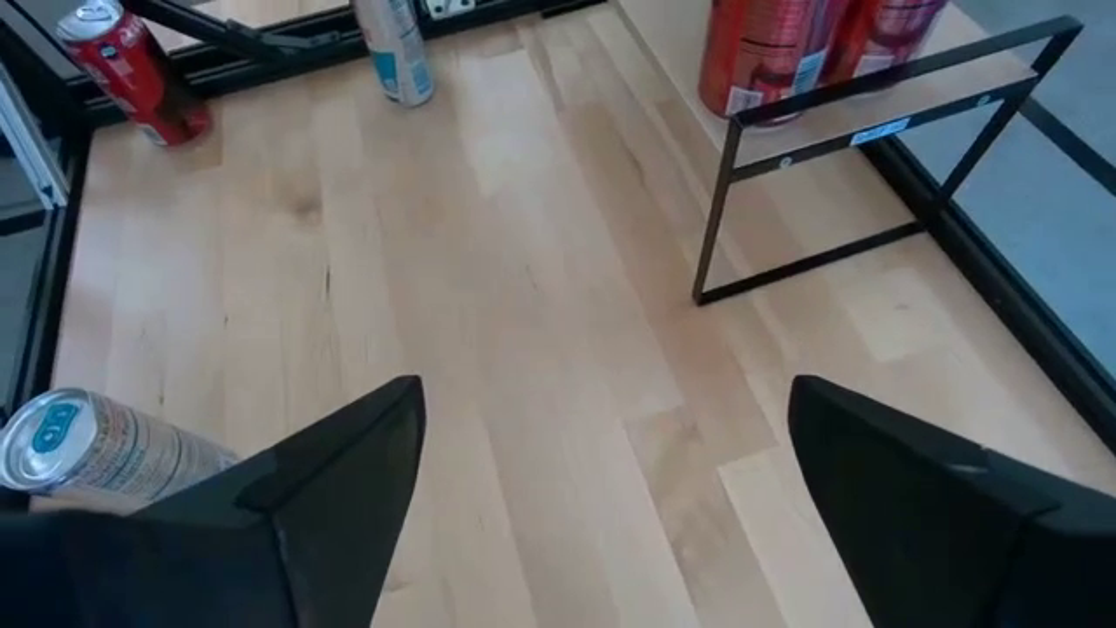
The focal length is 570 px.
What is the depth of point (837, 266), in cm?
44.8
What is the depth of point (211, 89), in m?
0.612
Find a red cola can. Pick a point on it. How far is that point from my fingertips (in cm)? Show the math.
Where the fingertips would meet: at (610, 410), depth ≈ 10.9 cm
Red cola can: at (769, 40), depth ≈ 27.2 cm
Forward = object depth - fingertip depth = 27.2 - 10.9 = 16.3 cm
Right of the fingertips ≈ 9.3 cm
Down from the fingertips ≈ -15.0 cm
Straight-line distance = √(forward² + right² + down²) = √(16.3² + 9.3² + (-15.0)²) = 24.0 cm
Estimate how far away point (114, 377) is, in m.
0.451
